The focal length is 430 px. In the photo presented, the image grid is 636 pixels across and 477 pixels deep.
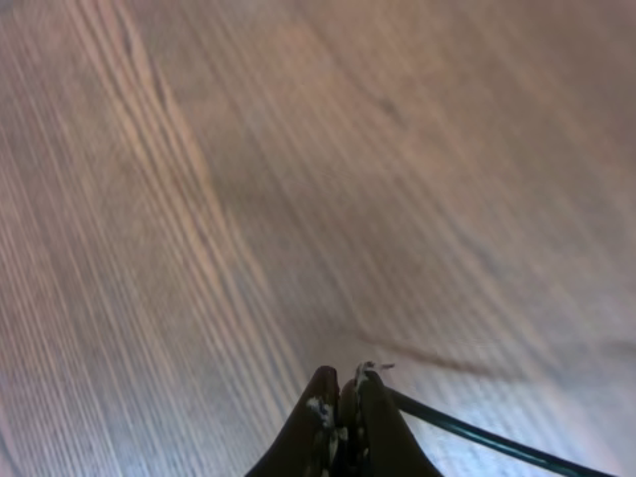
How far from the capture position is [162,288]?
0.856ft

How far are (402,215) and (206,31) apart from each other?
0.18 m

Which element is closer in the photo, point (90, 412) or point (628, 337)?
point (628, 337)

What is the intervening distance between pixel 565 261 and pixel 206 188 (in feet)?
0.71

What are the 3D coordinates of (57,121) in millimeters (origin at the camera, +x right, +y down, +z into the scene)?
(-171, -77, 297)

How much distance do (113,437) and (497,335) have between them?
0.719 ft

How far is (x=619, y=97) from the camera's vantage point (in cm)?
24.8

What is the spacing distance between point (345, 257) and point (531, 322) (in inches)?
4.33

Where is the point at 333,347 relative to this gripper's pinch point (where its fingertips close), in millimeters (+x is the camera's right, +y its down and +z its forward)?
(2, 27, 145)

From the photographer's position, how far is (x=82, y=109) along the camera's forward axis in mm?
296

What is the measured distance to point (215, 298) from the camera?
255 mm

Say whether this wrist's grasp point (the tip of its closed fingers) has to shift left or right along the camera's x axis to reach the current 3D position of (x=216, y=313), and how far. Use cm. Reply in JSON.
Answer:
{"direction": "left", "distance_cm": 6.5}

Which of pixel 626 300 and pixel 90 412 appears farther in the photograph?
pixel 90 412

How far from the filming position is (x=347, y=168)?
262 millimetres

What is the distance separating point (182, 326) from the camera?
25.4cm

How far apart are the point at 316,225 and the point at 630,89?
21.1 cm

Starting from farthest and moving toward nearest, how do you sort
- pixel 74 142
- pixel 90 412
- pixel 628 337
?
1. pixel 74 142
2. pixel 90 412
3. pixel 628 337

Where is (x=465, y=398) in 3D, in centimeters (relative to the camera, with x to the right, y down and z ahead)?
(7.9, 8.6, 22.4)

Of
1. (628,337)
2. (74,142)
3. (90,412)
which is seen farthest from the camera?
(74,142)

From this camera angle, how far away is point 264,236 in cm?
26.0

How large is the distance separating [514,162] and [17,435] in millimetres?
325

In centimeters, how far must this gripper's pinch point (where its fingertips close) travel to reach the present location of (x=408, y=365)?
14.8

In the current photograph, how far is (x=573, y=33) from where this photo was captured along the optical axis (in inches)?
10.31

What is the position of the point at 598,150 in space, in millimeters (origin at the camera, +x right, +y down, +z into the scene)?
(168, -53, 243)

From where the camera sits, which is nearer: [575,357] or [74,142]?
[575,357]

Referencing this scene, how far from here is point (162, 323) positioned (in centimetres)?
25.6

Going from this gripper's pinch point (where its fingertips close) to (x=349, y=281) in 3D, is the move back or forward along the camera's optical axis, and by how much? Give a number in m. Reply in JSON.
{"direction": "forward", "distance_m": 0.152}
